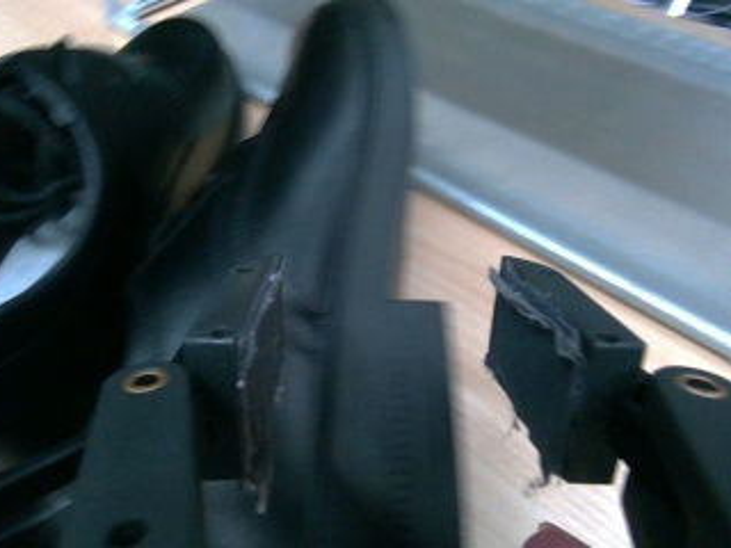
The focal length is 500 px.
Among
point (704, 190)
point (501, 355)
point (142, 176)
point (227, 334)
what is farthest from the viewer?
point (704, 190)

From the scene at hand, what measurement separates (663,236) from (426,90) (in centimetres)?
16.9

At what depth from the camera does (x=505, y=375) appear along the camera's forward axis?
10.5cm

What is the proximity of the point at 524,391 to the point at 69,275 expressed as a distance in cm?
12.3

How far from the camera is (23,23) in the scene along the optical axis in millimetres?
371

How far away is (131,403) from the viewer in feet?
0.205

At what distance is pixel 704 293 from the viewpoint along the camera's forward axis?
0.242 meters

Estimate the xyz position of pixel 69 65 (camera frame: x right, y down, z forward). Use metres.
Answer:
(-0.099, -0.070, 0.160)

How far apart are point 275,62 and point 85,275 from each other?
25.3 cm

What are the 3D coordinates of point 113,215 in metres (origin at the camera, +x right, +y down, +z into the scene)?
(-0.082, -0.019, 0.157)

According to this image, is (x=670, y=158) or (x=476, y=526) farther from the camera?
(x=670, y=158)

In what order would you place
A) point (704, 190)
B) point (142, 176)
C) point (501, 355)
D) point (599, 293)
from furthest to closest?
1. point (704, 190)
2. point (599, 293)
3. point (142, 176)
4. point (501, 355)

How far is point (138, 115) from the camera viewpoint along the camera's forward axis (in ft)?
0.590

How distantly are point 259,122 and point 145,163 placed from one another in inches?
5.49

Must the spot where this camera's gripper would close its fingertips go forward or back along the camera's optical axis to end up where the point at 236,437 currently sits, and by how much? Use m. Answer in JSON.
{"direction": "back", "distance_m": 0.037}

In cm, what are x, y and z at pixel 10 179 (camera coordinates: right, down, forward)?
(-14.3, -3.8, 19.1)

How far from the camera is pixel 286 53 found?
0.354 m

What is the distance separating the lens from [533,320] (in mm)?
90

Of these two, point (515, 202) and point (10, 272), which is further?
point (515, 202)

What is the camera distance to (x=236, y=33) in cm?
36.8

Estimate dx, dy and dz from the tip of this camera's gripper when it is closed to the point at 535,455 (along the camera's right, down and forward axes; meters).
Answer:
(0.063, 0.064, 0.082)

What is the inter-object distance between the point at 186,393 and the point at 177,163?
169 mm

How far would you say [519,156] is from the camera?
297 millimetres

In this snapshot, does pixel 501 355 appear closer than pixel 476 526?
Yes

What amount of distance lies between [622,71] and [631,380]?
35.3 centimetres

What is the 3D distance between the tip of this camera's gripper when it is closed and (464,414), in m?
0.110

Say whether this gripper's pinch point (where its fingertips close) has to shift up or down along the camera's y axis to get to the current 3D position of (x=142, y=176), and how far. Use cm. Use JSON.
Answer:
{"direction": "up", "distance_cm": 4.2}
